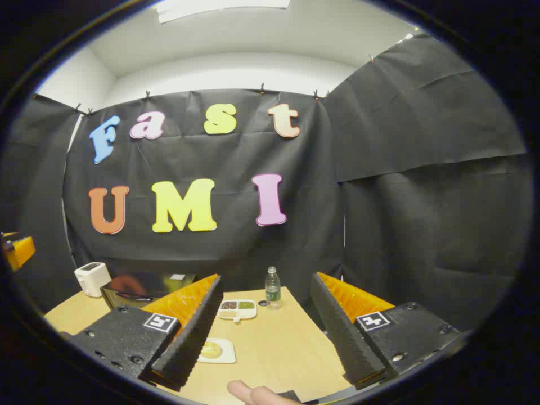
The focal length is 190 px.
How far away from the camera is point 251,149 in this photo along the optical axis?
1022 mm

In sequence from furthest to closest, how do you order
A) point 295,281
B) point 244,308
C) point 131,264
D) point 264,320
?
point 295,281
point 131,264
point 244,308
point 264,320

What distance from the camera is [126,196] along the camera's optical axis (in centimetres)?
80.5

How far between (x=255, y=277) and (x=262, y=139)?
3.032 feet

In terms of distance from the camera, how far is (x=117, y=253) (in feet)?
2.390

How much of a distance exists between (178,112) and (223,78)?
1.526ft

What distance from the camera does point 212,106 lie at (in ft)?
3.199

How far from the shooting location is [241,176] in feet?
3.306

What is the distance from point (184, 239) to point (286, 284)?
67.8cm

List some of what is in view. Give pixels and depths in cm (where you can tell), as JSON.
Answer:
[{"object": "white appliance", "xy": [91, 278]}, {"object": "oven", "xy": [135, 288]}, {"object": "clear bottle", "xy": [271, 287]}, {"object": "divided dish", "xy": [237, 309], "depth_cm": 64.6}]

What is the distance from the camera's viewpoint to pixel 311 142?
1.093 m

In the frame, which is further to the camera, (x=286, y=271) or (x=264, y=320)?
(x=286, y=271)

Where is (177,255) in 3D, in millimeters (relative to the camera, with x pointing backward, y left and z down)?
(-849, 499, 322)

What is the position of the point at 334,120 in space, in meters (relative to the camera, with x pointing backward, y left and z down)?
(-1.047, -0.443, -0.631)

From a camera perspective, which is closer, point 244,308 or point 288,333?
point 288,333

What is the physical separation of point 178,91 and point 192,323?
1.408 m

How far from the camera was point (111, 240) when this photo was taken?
0.727 m

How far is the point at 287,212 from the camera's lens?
1.053 metres
